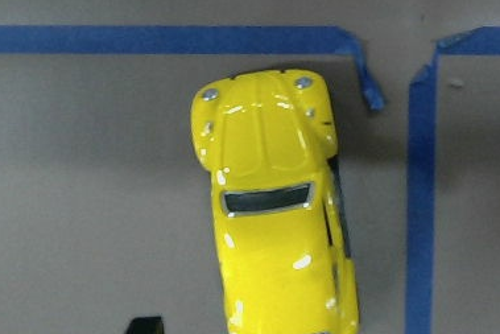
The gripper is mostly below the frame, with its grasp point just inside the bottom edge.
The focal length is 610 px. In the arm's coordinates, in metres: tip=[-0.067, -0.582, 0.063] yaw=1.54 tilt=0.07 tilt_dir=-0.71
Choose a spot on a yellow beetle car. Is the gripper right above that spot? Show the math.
Yellow beetle car: at (264, 131)
Spot straight below the gripper: (349, 250)
Error right in the picture ≈ -0.027 m
Error up in the picture ≈ 0.042 m
Picture right, in the arm's axes = (cos(yaw), sin(yaw)) = (cos(1.54), sin(1.54)) = (0.031, 1.000)
Picture up, in the arm's axes = (-sin(yaw), cos(yaw)) = (-1.000, 0.031)
Move = error right * picture right + error up * picture up = -0.027 * (0.031, 1.000) + 0.042 * (-1.000, 0.031) = (-0.043, -0.026) m
Target = tip + move = (-0.067, -0.582) + (-0.043, -0.026) = (-0.110, -0.608) m
Length of the move = sqrt((-0.043)^2 + (-0.026)^2) = 0.050 m
Lined up (within 0.02 m)? 0.050 >= 0.02, so no
